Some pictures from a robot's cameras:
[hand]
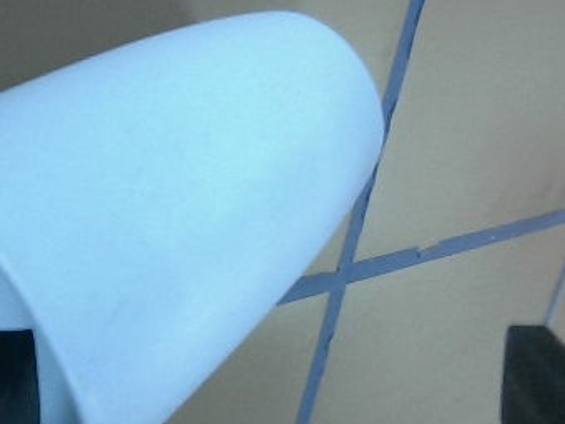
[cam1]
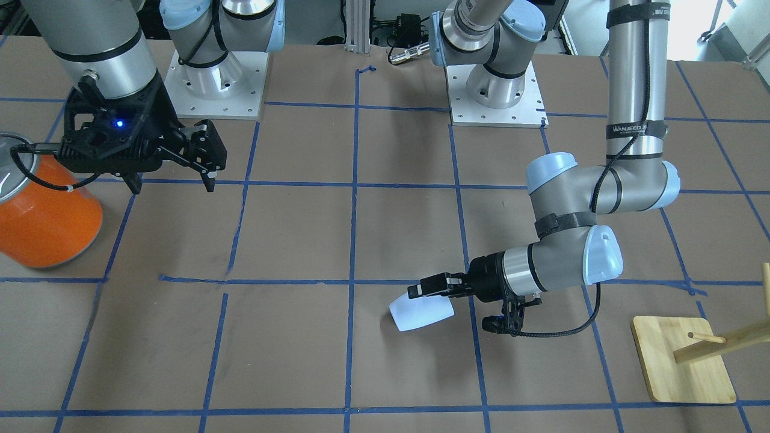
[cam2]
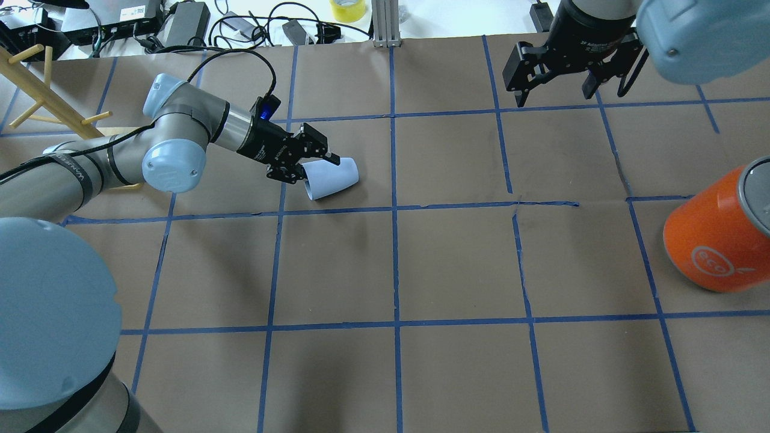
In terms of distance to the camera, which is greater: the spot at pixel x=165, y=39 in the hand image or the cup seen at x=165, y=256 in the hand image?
spot at pixel x=165, y=39 in the hand image
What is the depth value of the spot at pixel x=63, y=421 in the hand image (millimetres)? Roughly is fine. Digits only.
154
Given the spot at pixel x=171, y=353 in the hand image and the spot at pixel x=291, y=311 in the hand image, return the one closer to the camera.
spot at pixel x=171, y=353 in the hand image
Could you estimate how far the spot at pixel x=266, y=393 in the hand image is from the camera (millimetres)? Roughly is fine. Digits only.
306
